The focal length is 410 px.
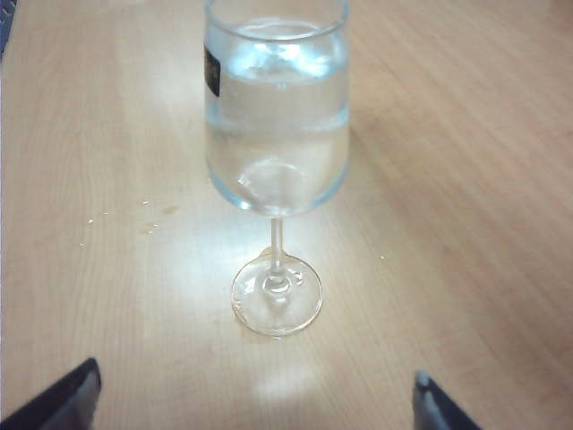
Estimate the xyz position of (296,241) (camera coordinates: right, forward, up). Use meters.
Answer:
(0.002, 0.363, -0.023)

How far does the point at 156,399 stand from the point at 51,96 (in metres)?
0.403

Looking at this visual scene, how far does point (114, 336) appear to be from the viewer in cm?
29.9

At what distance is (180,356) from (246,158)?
0.178 meters

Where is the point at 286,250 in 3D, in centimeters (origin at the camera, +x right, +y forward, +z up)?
(-0.6, 35.6, -3.0)

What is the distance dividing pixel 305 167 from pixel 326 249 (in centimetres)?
18.4

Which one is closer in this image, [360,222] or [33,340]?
[33,340]

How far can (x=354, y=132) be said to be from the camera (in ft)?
1.542

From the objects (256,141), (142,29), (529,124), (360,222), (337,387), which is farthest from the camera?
(142,29)

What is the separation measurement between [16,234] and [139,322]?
0.149 meters

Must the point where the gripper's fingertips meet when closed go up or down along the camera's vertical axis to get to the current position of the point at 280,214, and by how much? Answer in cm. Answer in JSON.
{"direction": "up", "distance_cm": 3.9}

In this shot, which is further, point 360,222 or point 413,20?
point 413,20

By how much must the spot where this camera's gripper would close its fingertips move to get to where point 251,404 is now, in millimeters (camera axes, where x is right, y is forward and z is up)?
(-19, 177, -87)

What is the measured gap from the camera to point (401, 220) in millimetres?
383

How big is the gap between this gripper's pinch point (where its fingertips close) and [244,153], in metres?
0.107

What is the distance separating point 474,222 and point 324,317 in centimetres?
17.7

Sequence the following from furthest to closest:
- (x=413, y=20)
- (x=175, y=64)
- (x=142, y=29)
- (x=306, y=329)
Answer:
(x=413, y=20) > (x=142, y=29) > (x=175, y=64) > (x=306, y=329)

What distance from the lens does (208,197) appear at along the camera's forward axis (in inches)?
15.52

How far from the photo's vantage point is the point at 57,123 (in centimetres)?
46.1

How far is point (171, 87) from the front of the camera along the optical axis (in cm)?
51.7

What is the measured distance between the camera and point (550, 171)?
0.435 m

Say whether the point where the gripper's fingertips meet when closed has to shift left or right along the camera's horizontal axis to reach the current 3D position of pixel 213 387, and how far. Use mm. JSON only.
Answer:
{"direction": "left", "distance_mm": 46}

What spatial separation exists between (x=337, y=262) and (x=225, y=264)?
96mm

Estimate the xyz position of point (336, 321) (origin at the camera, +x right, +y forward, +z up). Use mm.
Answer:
(32, 313, -81)

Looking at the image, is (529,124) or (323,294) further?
(529,124)

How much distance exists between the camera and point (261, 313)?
313 mm

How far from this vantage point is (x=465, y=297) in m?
0.331
